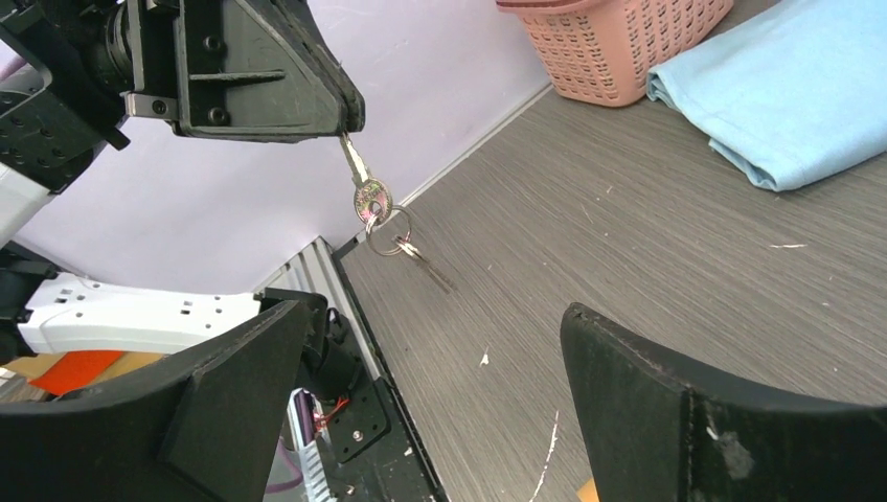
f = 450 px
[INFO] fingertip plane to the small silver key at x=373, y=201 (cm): 4.1
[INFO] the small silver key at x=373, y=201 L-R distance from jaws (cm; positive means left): +2.0
